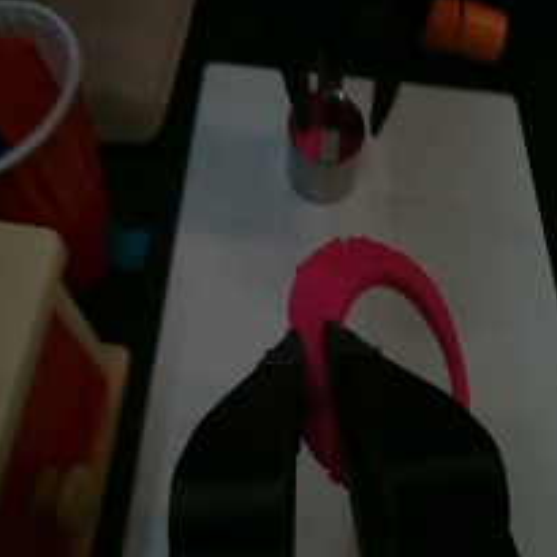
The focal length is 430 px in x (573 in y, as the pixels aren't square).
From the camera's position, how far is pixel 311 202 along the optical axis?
305mm

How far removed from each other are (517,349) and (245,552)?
25.5cm

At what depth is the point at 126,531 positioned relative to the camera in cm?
22.8

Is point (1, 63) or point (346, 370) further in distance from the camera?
point (1, 63)

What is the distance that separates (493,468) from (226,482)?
0.149 feet

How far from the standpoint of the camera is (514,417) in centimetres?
25.1

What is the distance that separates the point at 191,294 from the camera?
0.907 ft

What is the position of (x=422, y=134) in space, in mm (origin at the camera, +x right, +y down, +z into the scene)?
(114, -85, 330)

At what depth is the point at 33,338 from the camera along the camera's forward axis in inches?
6.14

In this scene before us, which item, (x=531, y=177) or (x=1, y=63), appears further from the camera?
(x=531, y=177)

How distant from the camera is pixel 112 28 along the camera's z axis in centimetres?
36.4

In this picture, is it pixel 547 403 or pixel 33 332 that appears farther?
pixel 547 403

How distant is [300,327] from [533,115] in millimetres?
312

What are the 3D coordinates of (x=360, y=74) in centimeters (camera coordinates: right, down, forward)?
(6.8, -12.7, 34.9)

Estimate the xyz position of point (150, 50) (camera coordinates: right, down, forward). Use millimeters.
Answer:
(-105, -142, 356)

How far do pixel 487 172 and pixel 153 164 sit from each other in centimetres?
25.2

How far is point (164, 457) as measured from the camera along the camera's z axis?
241 mm

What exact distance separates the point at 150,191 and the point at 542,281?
280mm

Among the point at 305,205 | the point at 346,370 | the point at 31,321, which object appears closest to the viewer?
the point at 346,370

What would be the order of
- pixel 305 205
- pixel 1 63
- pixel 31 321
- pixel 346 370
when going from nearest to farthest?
1. pixel 346 370
2. pixel 31 321
3. pixel 1 63
4. pixel 305 205

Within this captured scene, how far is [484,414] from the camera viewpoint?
0.825 feet

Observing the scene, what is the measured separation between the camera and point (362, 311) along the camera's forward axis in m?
0.276

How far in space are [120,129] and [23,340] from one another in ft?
0.664
